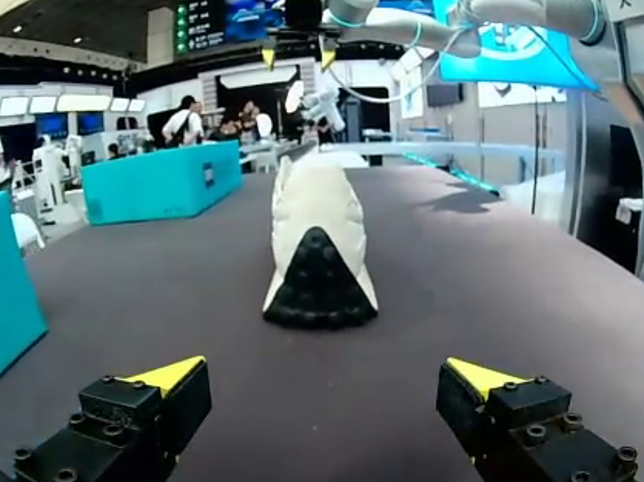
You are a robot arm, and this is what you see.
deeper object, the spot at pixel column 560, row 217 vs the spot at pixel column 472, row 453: The spot at pixel column 560, row 217
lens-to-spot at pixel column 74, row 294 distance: 30 centimeters
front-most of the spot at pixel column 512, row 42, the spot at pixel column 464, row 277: The spot at pixel column 464, row 277
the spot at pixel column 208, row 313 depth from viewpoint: 27 centimeters
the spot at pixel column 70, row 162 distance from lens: 462 centimeters
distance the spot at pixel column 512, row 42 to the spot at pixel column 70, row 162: 664 centimeters
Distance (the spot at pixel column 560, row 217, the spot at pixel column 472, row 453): 221 centimeters
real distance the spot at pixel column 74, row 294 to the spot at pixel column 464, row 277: 44 centimeters
